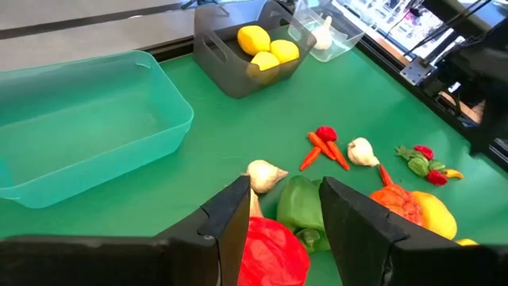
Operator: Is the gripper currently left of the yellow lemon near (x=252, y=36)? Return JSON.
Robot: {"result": false}
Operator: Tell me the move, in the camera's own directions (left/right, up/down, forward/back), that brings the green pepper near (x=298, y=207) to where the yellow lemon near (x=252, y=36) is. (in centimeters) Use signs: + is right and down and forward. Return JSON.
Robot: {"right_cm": -5.2, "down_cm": -26.7, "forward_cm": 19.4}
